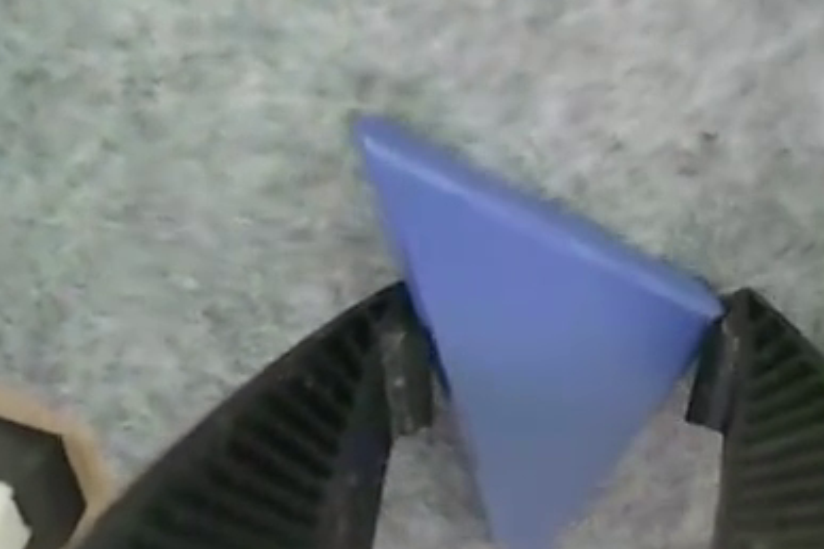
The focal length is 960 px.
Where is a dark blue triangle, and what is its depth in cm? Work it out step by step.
Location: (533, 311)
Opposite edges: (428, 351), (663, 262)
Size in pixels = sqrt((663 - 428)^2 + (351 - 262)^2) = 251 px
True size: about 2.9 cm
Depth = focal length * true size / size in pixels = 960 * 2.9 / 251 = 11.1 cm
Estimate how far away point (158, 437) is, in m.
0.122
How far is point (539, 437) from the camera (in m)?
0.116
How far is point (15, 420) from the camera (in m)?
0.125
